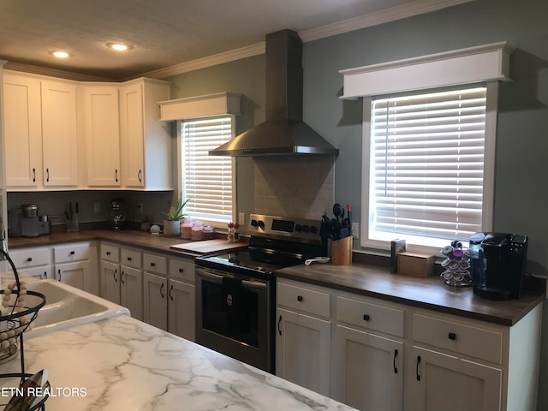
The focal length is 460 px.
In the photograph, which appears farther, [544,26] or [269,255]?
[269,255]

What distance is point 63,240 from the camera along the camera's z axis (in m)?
4.18

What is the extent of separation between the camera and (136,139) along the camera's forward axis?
176 inches

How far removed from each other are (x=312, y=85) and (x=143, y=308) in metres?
2.37

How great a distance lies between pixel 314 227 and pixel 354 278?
75cm

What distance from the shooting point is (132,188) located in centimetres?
455

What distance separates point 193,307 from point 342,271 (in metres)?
1.27

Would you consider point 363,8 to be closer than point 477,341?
No

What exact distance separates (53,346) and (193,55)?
3.14 meters

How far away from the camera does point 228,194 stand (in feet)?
13.6

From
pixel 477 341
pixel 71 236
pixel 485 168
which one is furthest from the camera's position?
pixel 71 236

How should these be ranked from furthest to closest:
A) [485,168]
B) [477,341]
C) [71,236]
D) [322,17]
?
[71,236] > [322,17] > [485,168] > [477,341]

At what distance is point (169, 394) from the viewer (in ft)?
3.78

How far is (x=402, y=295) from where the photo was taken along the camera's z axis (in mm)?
2297

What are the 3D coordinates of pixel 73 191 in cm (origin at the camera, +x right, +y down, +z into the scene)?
(-215, -15, 488)

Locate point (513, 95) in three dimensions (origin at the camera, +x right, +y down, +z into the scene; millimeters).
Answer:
(1292, -594, 2463)

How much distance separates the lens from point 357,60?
3127 millimetres

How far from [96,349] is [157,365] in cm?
25

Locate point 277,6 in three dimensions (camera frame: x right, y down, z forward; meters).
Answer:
(0.02, -1.24, 2.85)

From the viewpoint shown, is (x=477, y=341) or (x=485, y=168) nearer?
(x=477, y=341)

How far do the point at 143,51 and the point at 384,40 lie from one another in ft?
6.85

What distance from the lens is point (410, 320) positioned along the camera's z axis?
2262mm

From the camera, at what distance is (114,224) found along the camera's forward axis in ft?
16.2
